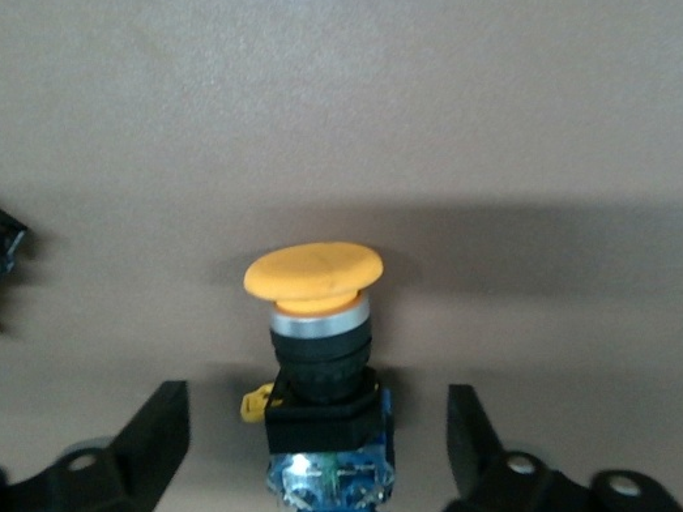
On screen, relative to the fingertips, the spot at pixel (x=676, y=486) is lower.
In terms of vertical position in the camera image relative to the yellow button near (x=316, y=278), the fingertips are further down.
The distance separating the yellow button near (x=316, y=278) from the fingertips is 5 cm.
